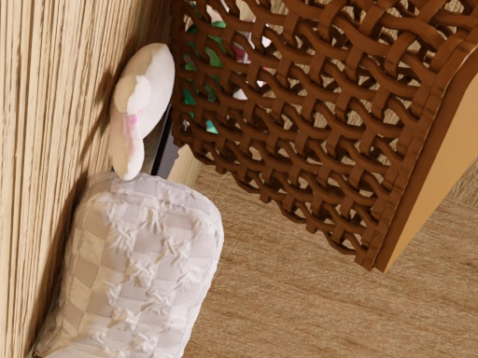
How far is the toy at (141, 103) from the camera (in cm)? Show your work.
Opposite edges: (167, 45), (114, 170)
Real span ≈ 9.3 cm
Span in the image = √((167 − 114)² + (170 − 45)²) = 136 px
Focal length ≈ 860 px
Depth = focal length × real span / span in the image = 860 × 9.3 / 136 = 58.8 cm
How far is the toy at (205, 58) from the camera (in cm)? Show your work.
Opposite edges: (195, 2), (190, 118)
Real span ≈ 11.5 cm
Span in the image = √((195 − 190)² + (118 − 2)²) = 116 px
Depth = focal length × real span / span in the image = 860 × 11.5 / 116 = 85.3 cm
